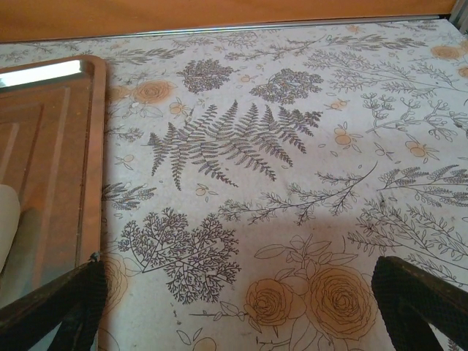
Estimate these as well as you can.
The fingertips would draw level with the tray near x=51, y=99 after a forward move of 227 mm.
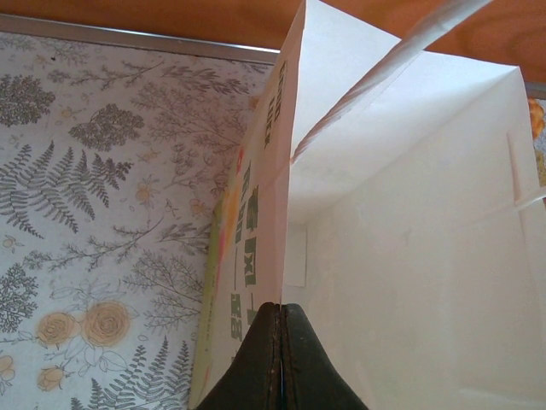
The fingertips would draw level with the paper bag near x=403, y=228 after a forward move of 128 mm.
